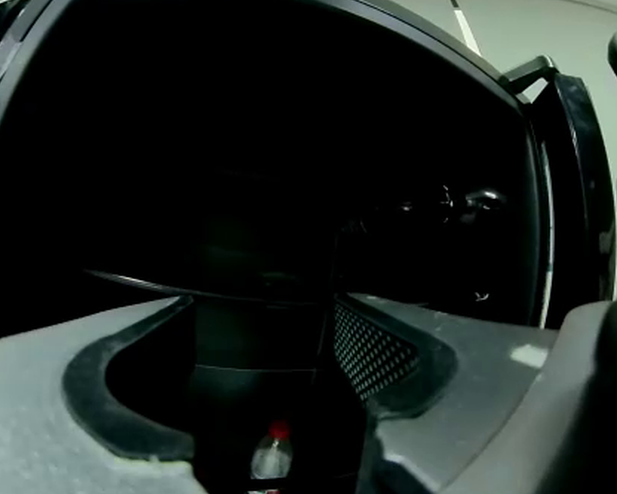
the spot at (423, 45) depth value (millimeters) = 103
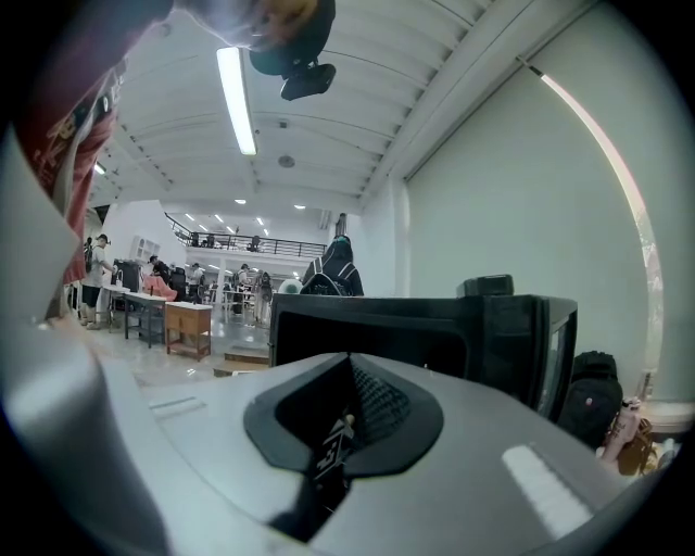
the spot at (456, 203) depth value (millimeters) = 1184
